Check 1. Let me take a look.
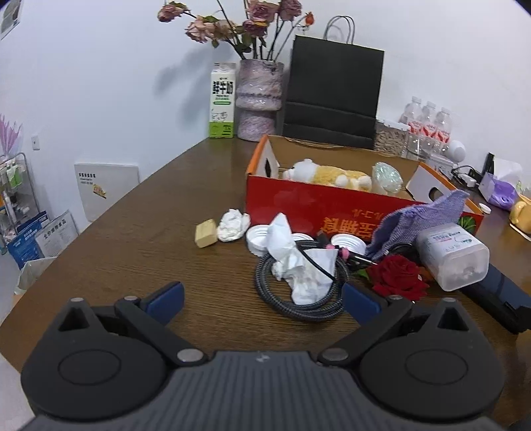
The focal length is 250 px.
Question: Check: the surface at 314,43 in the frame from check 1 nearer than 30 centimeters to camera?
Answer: No.

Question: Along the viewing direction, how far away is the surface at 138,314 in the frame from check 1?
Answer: 7.9 centimeters.

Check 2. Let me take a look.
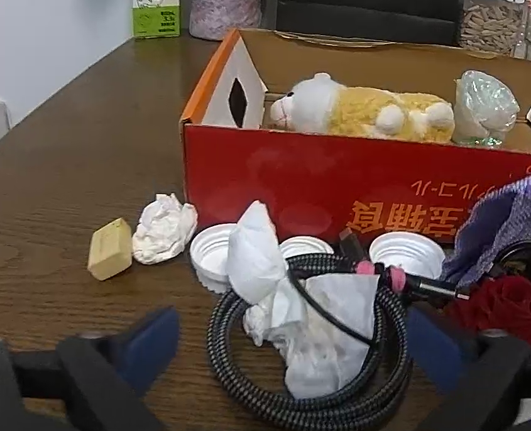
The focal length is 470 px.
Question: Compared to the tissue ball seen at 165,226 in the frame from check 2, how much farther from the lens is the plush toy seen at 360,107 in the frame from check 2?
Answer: 5.5 centimeters.

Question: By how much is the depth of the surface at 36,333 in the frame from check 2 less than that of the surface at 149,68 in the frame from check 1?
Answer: 49.7 centimeters.

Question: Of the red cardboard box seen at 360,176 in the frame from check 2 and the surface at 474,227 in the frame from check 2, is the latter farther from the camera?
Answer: No.

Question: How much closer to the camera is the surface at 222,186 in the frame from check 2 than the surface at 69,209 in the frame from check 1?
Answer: 86.7 centimeters.

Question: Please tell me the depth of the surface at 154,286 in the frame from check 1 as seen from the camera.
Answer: 20.9 centimeters.

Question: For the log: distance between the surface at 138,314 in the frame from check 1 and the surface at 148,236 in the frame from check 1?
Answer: 21.4 centimeters.

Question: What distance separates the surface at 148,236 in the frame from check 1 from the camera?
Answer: 27.2 centimeters.

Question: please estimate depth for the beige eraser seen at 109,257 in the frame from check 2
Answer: 23.2 centimeters.

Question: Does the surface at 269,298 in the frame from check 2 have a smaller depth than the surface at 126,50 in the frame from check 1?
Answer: Yes.

